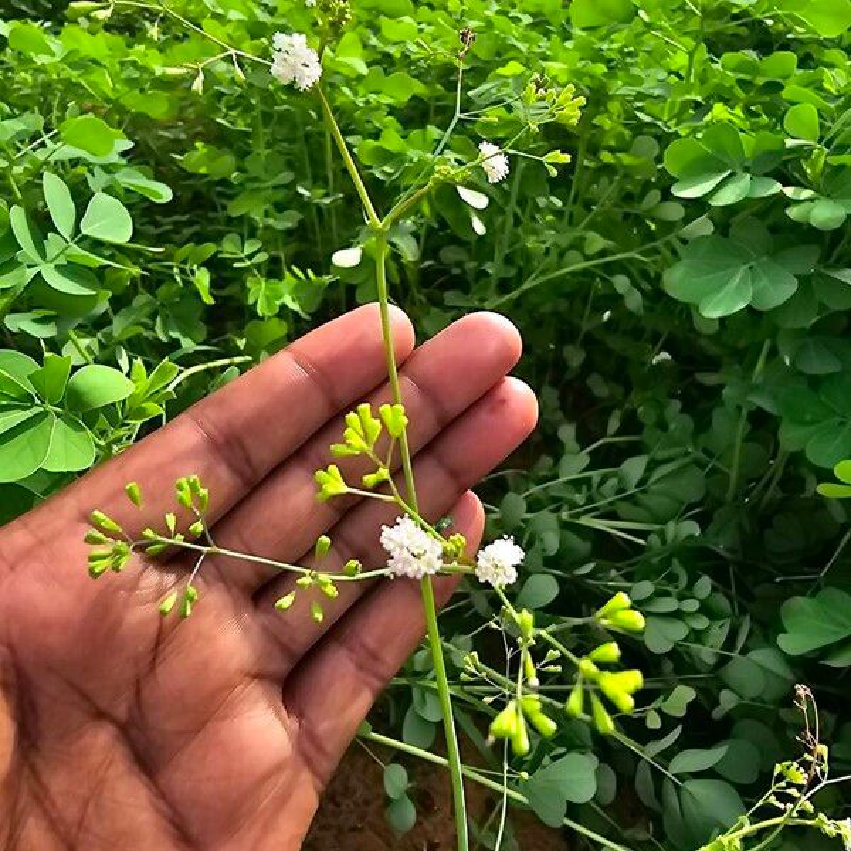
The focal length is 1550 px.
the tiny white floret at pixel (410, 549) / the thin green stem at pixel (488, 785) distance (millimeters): 102
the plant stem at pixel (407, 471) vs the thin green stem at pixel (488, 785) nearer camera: plant stem
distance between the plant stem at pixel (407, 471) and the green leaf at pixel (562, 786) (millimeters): 109
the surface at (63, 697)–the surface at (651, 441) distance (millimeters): 200
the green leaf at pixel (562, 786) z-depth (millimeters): 420
